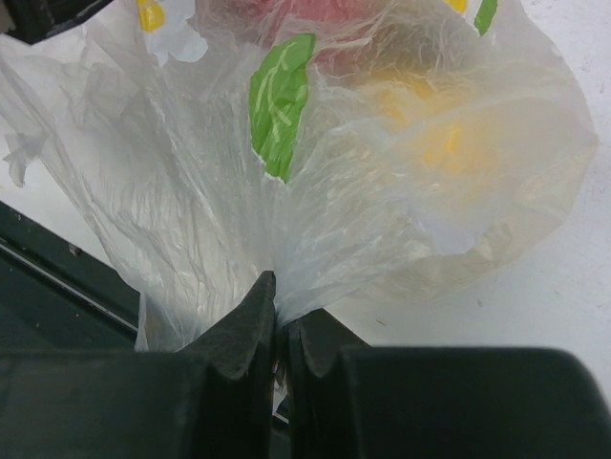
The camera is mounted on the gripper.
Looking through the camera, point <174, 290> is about 250 millimetres away.
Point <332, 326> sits 93 millimetres from the camera.
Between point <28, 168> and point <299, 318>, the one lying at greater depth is point <28, 168>.
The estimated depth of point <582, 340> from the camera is 237 millimetres.
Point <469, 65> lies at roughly 228 millimetres from the camera.
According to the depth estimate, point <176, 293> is 249 millimetres from the camera.
